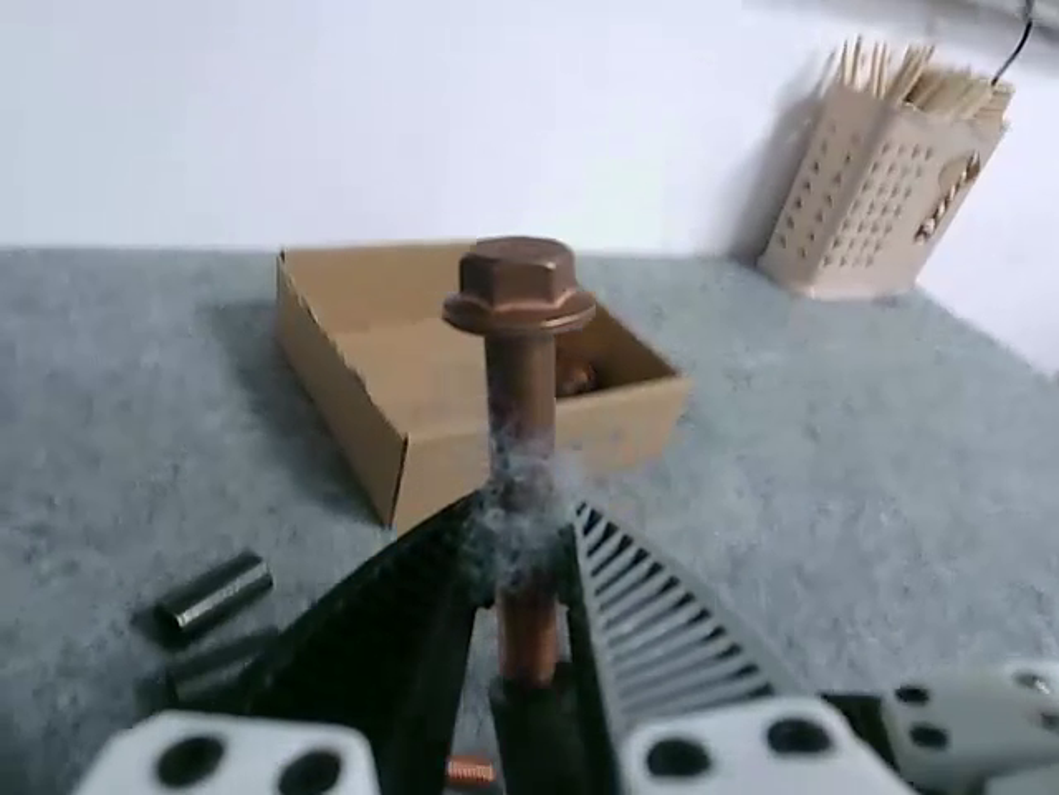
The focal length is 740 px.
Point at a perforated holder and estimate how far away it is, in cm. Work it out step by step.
Pixel: (887, 173)
Edge pixels: (841, 297), (916, 109)
Apparent size = sqrt((916 - 841)^2 + (297 - 109)^2) = 202 px
Actual size ≈ 16.3 cm
Distance = focal length * actual size / apparent size = 740 * 16.3 / 202 = 59.7 cm
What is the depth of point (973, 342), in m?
0.650
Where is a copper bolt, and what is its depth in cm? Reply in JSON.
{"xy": [520, 297], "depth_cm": 11.0}
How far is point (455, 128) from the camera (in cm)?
48.7
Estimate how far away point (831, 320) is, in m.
0.609
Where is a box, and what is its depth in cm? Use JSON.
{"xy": [394, 380], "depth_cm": 38.7}
